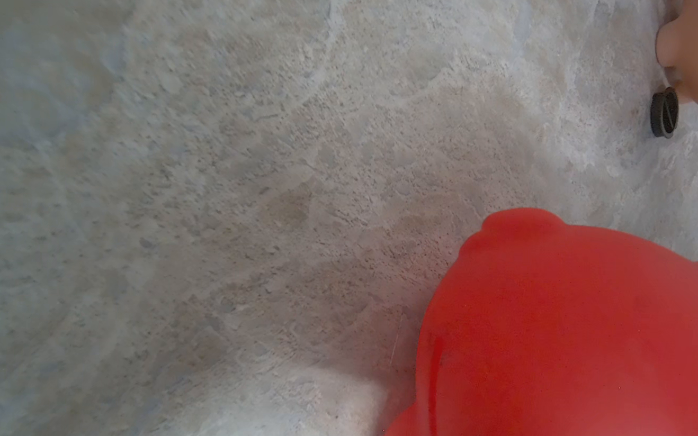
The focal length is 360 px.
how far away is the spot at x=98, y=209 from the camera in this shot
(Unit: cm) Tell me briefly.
About 9.9 centimeters.

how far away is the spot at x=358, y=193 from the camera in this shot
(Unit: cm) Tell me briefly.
About 13.4 centimeters.

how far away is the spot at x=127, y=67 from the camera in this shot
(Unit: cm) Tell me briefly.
About 10.2 centimeters.

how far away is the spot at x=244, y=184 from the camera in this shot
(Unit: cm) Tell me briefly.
About 11.5 centimeters.

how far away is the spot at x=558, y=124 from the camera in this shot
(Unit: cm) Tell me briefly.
About 19.3 centimeters.

